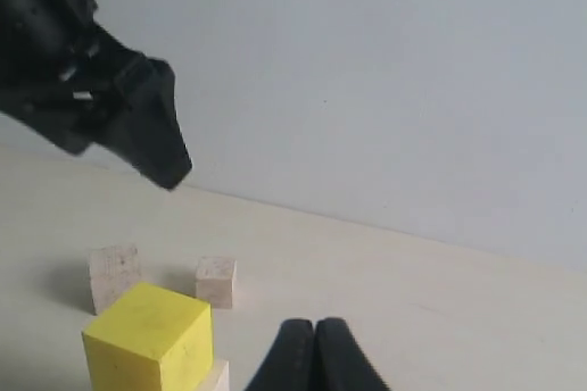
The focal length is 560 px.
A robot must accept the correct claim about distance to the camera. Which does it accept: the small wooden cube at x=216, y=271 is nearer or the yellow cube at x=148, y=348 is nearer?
the yellow cube is nearer
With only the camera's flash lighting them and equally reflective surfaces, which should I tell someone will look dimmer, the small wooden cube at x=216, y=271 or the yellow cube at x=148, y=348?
the small wooden cube
